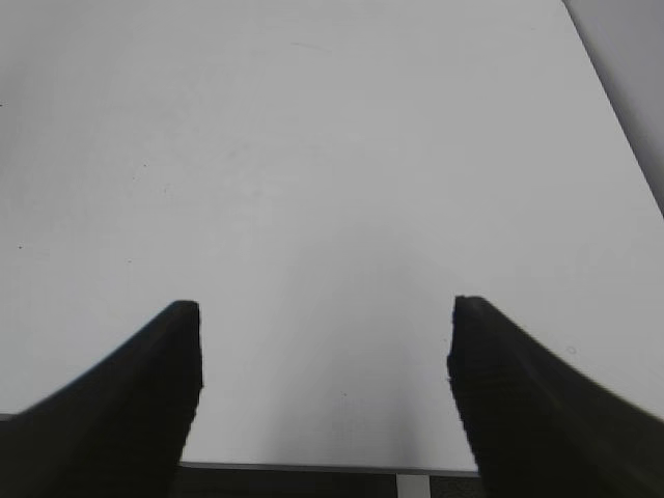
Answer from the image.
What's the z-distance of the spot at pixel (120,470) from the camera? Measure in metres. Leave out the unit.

0.076

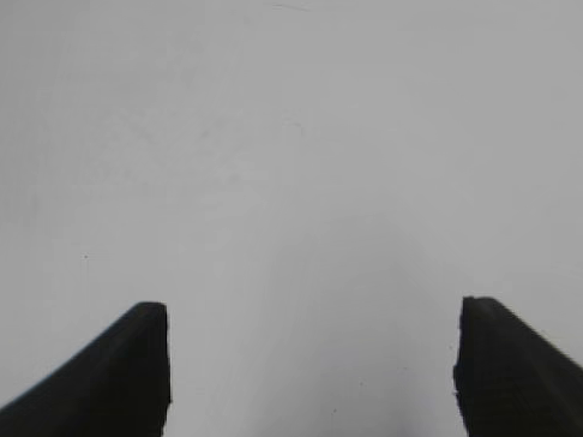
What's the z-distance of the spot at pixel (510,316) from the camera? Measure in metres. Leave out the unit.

0.107

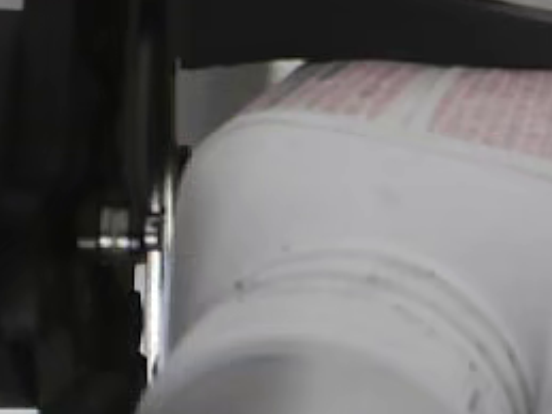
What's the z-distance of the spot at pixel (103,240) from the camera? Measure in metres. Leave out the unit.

0.150

